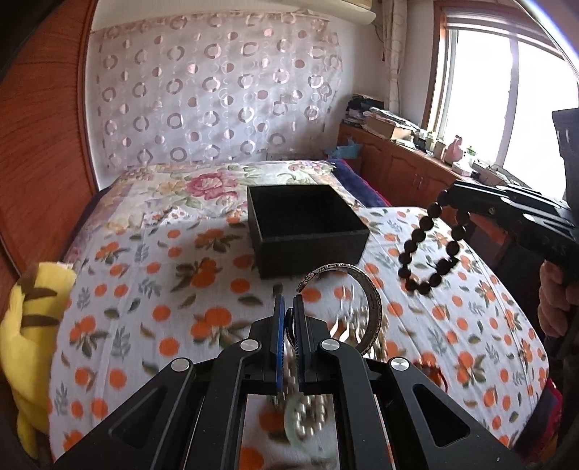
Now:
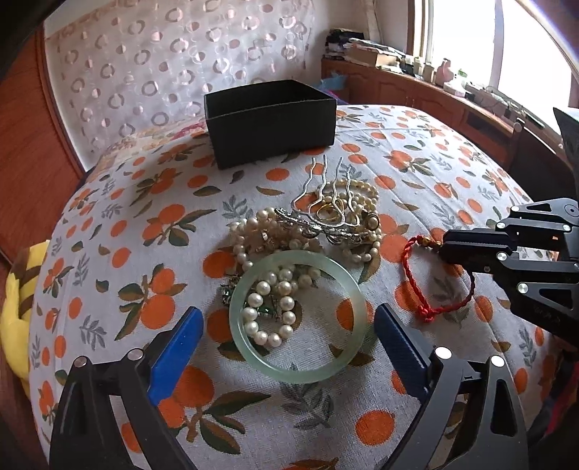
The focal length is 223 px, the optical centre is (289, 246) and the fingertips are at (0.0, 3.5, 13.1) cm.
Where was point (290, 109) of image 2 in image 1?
[331, 240]
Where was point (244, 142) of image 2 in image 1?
[287, 262]
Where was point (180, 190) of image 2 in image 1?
[223, 291]
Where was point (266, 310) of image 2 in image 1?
[305, 413]
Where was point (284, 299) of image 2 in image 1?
[319, 407]
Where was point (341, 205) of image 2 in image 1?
[361, 335]
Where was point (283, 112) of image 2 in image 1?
[325, 244]
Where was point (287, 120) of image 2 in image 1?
[327, 249]
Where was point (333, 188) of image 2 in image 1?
[357, 317]
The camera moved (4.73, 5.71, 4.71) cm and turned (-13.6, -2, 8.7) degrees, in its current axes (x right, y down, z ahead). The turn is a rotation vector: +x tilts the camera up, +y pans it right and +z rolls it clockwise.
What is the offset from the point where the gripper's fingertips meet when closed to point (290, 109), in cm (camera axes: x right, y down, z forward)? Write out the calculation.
Same point in image 1: (331, 240)
Lens distortion: too large to triangulate
Estimated depth: about 17.7 cm
Right of the camera: about 0.1 cm
Down from the camera: about -12.6 cm
Offset = (right, down, depth) - fingertips = (0.1, -12.6, 17.7) - (0.0, 3.5, 13.1) = (0.1, -16.1, 4.6) cm
Between the fingers? no
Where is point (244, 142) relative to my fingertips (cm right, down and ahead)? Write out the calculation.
Same point in image 1: (287, 262)
Lens distortion: too large to triangulate
Estimated depth: about 19.0 cm
Right of the camera: about -4.2 cm
Down from the camera: about -9.7 cm
Offset = (right, down, depth) - fingertips = (-4.2, -9.7, 19.0) - (0.0, 3.5, 13.1) = (-4.2, -13.2, 5.9) cm
Between the fingers? no
